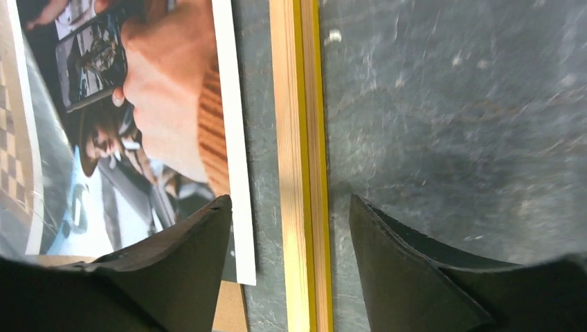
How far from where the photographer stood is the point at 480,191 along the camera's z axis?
13.5 centimetres

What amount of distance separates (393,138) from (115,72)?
241 millimetres

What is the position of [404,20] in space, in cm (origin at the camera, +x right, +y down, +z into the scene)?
(5.5, -7.3, 14.6)

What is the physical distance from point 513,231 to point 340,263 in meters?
0.088

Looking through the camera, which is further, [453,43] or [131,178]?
[131,178]

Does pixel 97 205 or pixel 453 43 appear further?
pixel 97 205

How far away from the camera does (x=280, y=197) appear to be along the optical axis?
7.13 inches

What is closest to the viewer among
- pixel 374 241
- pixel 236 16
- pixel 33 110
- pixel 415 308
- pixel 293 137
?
pixel 415 308

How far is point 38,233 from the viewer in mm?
351

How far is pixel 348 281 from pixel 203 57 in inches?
6.99

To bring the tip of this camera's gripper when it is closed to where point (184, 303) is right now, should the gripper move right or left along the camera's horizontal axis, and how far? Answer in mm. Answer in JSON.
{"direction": "left", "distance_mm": 30}

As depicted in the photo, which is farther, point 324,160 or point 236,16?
point 236,16

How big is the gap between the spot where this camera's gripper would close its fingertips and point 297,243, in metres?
0.034

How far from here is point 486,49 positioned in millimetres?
130

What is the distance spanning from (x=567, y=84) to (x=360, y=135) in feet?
0.283

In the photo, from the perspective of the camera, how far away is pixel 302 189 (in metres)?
0.171

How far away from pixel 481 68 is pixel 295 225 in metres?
0.121

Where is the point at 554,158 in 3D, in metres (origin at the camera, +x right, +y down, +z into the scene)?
(0.107, -0.004, 0.121)

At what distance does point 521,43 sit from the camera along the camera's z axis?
12.3 cm

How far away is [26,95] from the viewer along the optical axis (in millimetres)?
334

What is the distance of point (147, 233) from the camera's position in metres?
0.257

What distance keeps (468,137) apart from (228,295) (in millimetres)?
189

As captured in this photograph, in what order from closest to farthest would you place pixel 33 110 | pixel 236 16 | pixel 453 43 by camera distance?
pixel 453 43, pixel 236 16, pixel 33 110

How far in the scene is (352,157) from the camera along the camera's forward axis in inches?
6.55

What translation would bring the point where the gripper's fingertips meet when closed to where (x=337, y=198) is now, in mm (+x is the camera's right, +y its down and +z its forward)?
(27, 1, 24)

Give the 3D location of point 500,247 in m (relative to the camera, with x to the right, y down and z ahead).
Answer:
(0.093, 0.036, 0.133)

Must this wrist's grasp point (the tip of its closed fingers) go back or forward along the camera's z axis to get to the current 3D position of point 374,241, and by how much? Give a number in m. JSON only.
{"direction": "back", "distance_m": 0.046}
